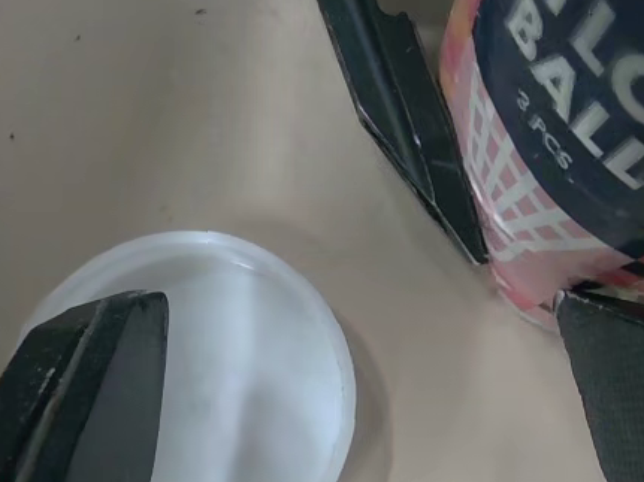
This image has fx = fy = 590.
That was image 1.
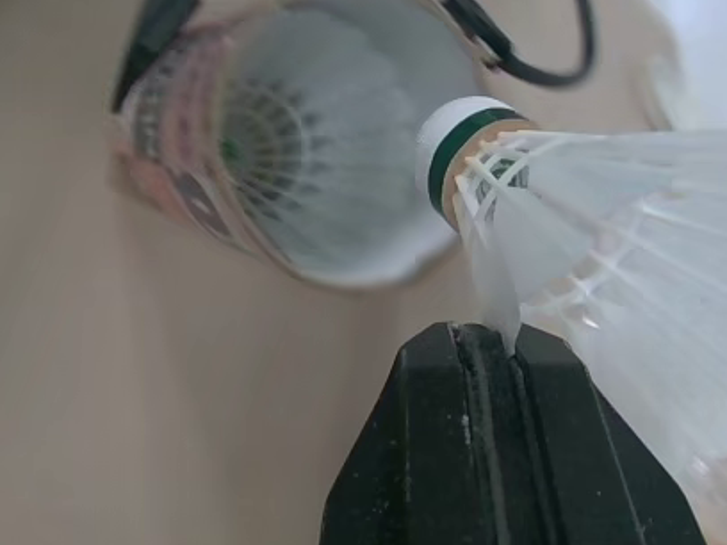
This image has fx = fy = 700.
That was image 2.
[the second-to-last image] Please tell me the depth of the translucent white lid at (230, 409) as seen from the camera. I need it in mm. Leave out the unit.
114

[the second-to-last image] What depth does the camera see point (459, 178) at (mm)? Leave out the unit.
113

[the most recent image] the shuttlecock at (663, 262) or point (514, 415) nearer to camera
point (514, 415)

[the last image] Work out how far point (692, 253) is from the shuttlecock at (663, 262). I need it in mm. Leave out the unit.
5

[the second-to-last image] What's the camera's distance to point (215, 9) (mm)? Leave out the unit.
150

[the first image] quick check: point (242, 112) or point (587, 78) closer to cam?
point (587, 78)

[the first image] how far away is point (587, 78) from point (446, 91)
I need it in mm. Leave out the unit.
46

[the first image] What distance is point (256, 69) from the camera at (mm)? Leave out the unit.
145

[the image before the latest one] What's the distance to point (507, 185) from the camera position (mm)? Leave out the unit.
89

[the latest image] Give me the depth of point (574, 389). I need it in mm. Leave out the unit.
71

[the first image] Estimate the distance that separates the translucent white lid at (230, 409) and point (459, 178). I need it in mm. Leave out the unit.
64

